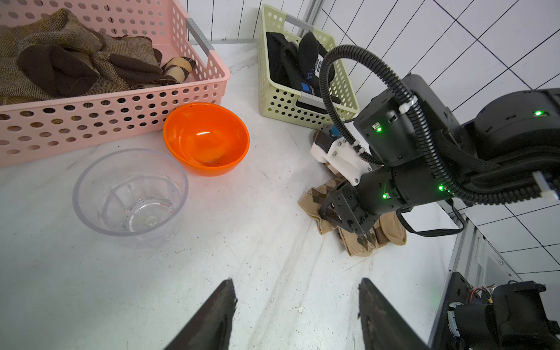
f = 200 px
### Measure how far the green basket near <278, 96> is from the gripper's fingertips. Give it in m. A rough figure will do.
0.33 meters

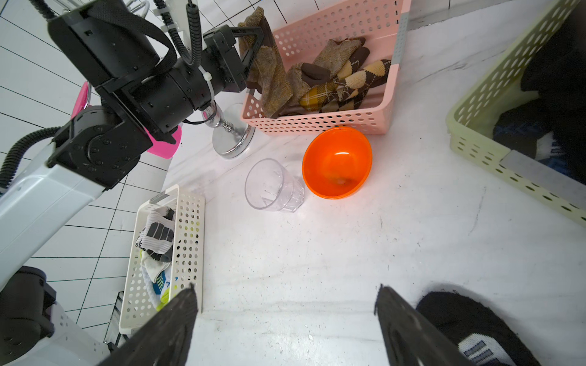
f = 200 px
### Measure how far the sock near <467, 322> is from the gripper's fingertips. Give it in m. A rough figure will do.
0.26 meters

